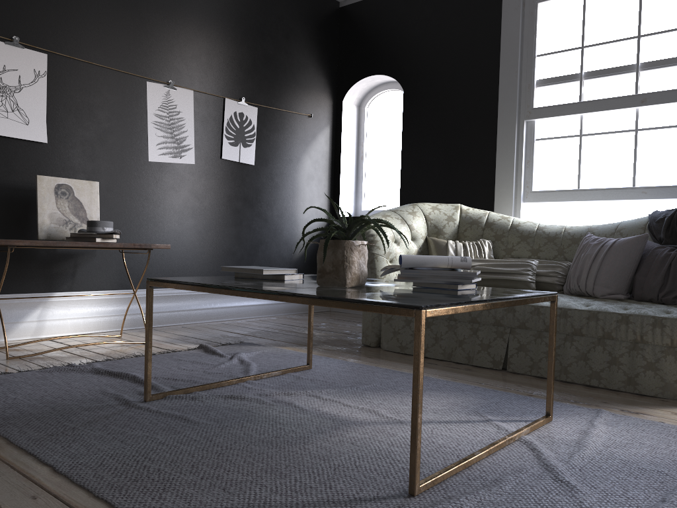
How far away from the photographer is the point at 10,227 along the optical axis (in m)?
4.12

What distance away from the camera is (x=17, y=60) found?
4110 millimetres

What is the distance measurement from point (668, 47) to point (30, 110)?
15.6ft

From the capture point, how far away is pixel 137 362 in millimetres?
3486

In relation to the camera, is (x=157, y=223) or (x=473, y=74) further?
(x=473, y=74)

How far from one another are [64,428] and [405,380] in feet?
5.69

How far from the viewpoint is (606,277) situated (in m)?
3.77

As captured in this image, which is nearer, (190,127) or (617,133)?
(617,133)

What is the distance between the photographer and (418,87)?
19.7 ft

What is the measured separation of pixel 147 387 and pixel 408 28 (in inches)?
190

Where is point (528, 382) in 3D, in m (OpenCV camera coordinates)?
(1.07, 0.66, 3.31)

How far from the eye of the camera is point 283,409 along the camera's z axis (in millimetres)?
2584

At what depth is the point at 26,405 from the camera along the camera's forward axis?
253 cm

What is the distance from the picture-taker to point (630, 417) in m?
2.64

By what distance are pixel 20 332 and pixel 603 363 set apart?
3843 mm

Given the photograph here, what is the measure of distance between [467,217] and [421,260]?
2.52m

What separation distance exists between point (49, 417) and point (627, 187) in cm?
435

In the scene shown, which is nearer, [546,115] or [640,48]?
[640,48]

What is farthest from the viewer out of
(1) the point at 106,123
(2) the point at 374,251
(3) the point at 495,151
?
(3) the point at 495,151

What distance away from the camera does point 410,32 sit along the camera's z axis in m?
6.06

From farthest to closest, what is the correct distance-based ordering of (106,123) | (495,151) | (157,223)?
1. (495,151)
2. (157,223)
3. (106,123)

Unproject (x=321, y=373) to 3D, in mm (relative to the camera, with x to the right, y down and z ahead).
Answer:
(-96, 615, 3353)

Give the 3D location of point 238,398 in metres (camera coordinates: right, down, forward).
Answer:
(-0.47, 0.62, 2.73)
